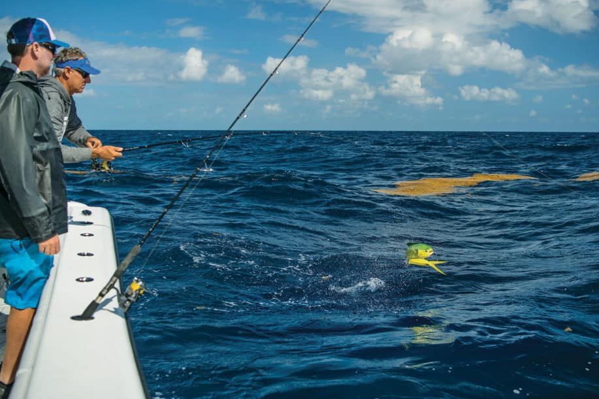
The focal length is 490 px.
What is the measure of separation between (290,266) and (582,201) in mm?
7612

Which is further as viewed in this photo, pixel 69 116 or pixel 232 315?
pixel 232 315

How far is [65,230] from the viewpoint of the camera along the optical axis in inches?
99.0

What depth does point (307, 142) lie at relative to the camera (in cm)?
3639

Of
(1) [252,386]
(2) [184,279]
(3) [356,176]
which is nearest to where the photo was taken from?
(1) [252,386]

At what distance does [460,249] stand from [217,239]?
11.4 feet

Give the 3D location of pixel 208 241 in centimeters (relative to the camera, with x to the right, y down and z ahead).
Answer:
(-128, 59, 692)

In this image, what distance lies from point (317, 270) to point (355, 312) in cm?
140

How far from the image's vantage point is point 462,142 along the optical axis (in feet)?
140

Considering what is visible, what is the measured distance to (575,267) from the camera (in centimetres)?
594

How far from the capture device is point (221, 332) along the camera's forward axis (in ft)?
13.3

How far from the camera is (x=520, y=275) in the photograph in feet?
18.9

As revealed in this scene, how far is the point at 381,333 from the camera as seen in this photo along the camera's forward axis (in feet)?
13.2

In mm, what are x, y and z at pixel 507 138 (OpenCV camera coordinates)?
(25250, -7379, 59148)

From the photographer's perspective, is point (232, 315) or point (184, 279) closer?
point (232, 315)

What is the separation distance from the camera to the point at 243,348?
3.76m

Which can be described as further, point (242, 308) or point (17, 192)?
point (242, 308)

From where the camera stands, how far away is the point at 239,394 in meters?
3.09

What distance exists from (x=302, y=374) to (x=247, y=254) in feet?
10.7

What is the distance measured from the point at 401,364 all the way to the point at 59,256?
8.19ft

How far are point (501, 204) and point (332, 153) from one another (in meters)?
13.5

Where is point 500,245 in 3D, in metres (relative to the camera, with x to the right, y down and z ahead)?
(2.99, 0.69, 7.28)

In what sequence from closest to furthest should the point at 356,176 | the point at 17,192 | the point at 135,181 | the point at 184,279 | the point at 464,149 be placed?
the point at 17,192 < the point at 184,279 < the point at 135,181 < the point at 356,176 < the point at 464,149
